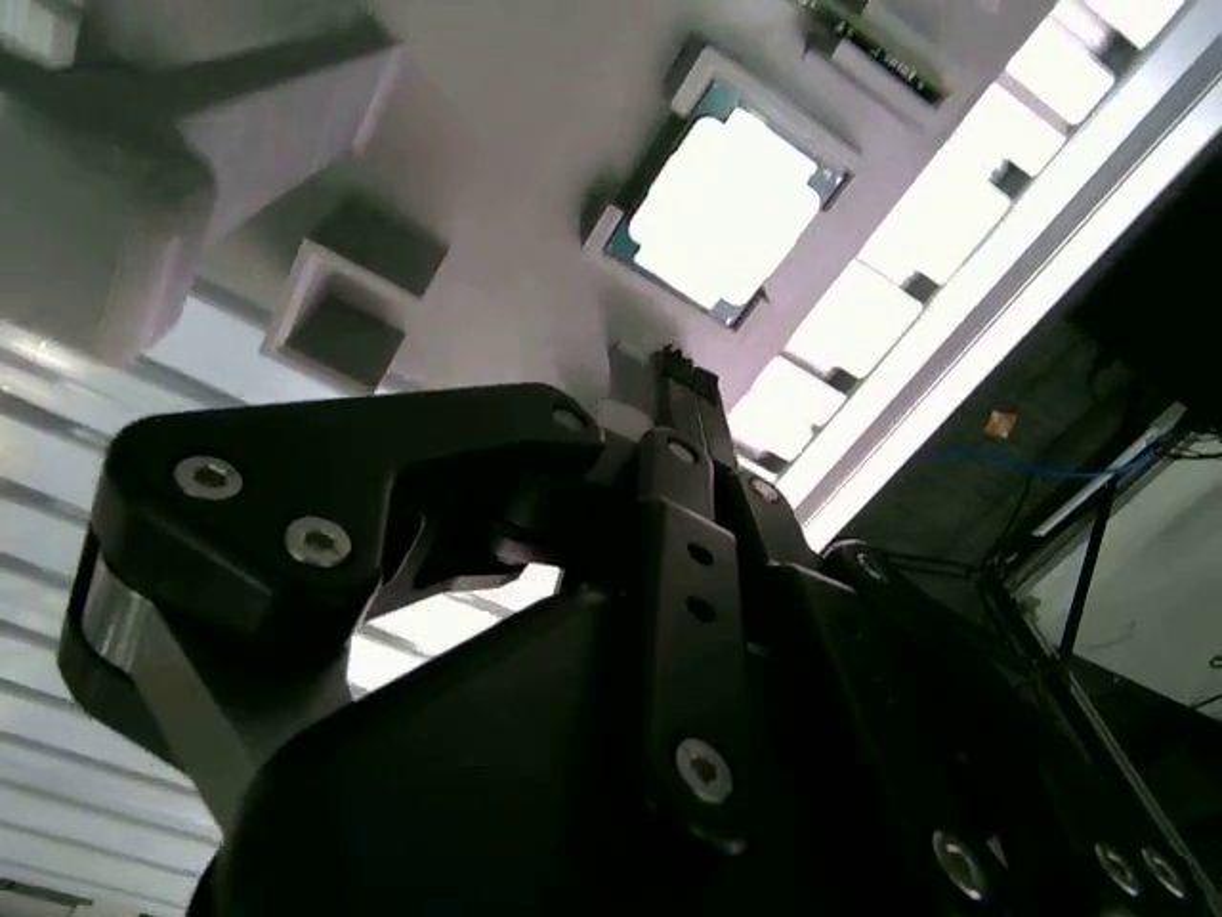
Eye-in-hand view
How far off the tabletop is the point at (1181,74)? about 0.0 inches
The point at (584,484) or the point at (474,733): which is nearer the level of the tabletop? the point at (584,484)
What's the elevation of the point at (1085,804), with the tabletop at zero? about 7.3 inches
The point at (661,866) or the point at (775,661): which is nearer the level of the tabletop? the point at (775,661)
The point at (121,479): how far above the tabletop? about 6.7 inches
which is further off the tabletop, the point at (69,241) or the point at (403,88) the point at (69,241)
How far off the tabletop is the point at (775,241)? about 0.7 inches
